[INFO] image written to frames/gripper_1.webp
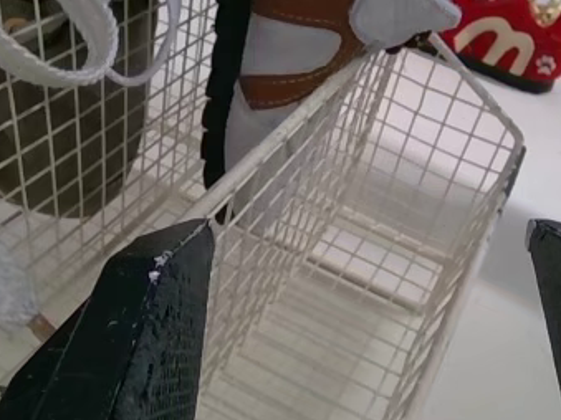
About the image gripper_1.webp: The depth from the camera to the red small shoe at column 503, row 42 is 529 millimeters.
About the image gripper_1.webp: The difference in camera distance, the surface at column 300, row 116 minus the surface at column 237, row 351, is -129 millimeters.
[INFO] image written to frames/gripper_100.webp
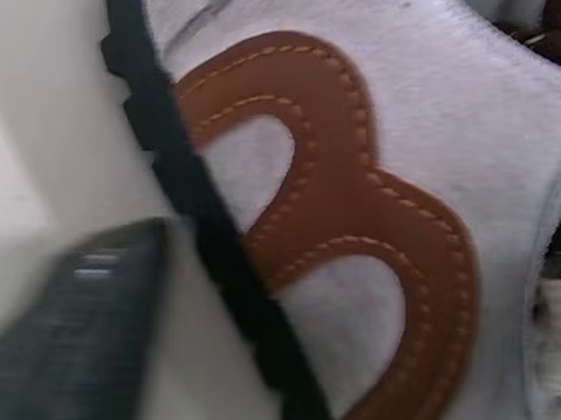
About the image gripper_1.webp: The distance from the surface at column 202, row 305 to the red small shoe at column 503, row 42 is 501 millimeters.
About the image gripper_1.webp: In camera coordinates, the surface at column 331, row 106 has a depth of 203 millimeters.
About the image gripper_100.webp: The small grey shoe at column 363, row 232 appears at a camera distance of 92 millimeters.
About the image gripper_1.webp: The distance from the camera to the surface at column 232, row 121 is 212 millimeters.
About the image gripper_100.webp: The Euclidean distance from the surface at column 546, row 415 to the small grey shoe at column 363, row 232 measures 35 millimeters.
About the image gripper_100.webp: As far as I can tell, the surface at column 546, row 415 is 86 millimeters from the camera.
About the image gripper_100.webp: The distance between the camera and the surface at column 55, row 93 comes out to 106 millimeters.
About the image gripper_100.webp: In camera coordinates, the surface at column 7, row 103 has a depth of 101 millimeters.
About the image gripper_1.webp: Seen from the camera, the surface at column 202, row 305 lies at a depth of 95 millimeters.
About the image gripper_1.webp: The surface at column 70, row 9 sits 161 millimeters from the camera.
